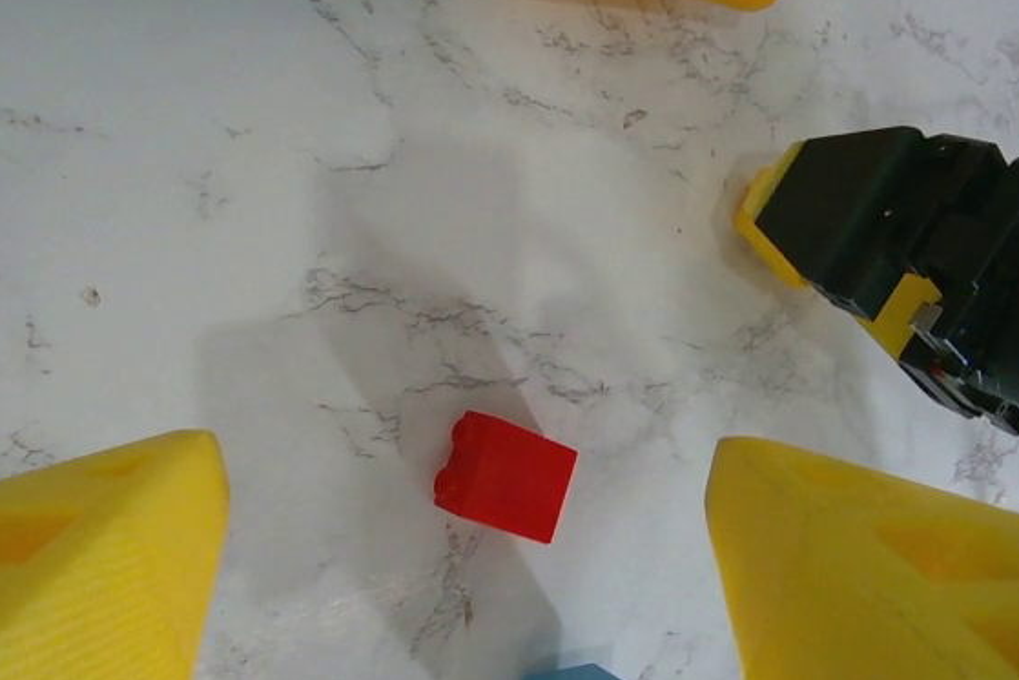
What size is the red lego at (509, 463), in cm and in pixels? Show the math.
Actual span ≈ 3.2 cm
Edge pixels: (487, 526), (523, 426)
Apparent span = √((523 − 487)² + (526 − 426)²) = 106 px
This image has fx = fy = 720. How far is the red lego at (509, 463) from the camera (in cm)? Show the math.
Distance from the camera = focal length × actual span / apparent span = 720 × 3.2 / 106 = 21.7 cm
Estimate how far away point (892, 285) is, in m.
0.23
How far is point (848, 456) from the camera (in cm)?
35.2
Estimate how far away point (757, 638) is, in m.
0.08
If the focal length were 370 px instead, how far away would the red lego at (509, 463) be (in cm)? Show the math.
Distance from the camera = focal length × actual span / apparent span = 370 × 3.2 / 106 = 11.2 cm
